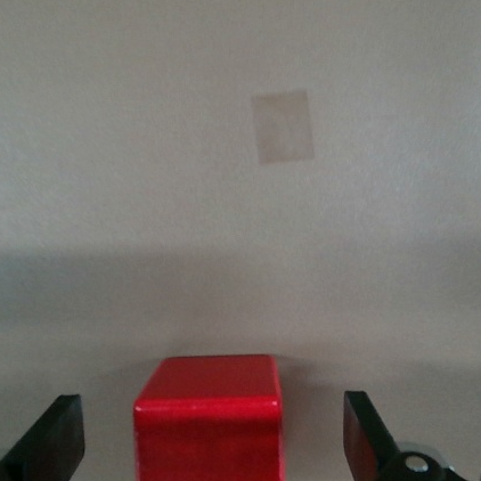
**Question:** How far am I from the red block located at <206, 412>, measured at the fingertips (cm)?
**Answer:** 2.1 centimeters.

